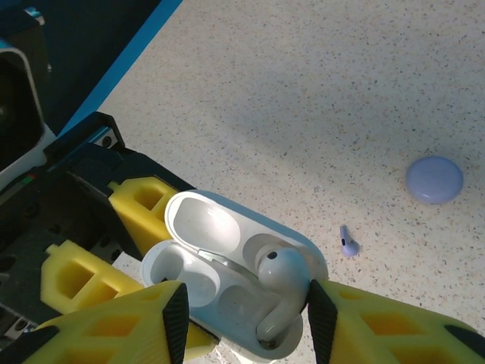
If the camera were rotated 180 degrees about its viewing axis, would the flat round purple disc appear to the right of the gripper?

no

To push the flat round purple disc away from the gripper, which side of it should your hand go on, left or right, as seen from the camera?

left

